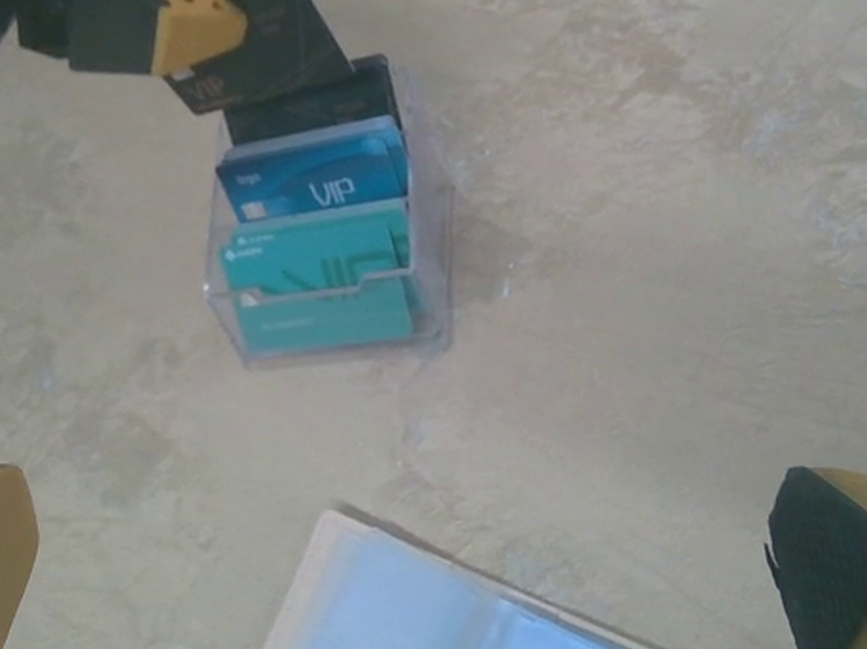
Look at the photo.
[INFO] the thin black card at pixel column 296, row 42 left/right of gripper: Left.
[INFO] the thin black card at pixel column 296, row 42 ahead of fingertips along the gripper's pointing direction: 243 millimeters.
